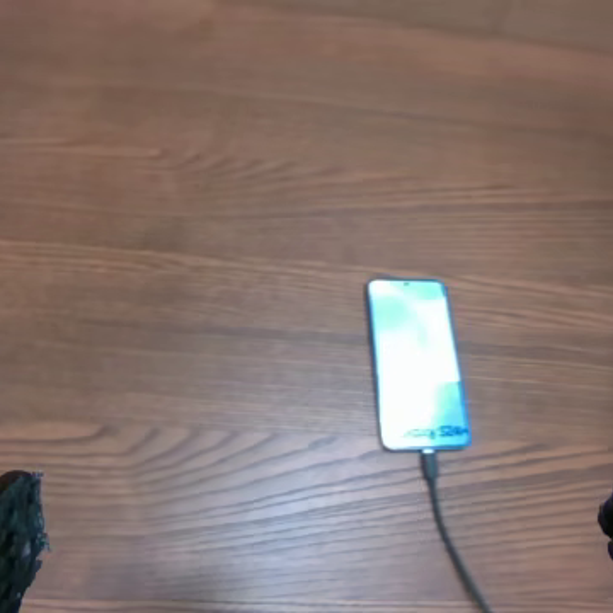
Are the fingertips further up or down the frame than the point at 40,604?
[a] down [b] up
b
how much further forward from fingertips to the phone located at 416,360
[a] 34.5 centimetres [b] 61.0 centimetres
a
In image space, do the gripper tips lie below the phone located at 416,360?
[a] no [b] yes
b
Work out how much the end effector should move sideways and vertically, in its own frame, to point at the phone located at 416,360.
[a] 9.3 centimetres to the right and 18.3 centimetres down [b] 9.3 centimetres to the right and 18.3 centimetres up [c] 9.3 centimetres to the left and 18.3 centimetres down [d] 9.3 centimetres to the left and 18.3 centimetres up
a
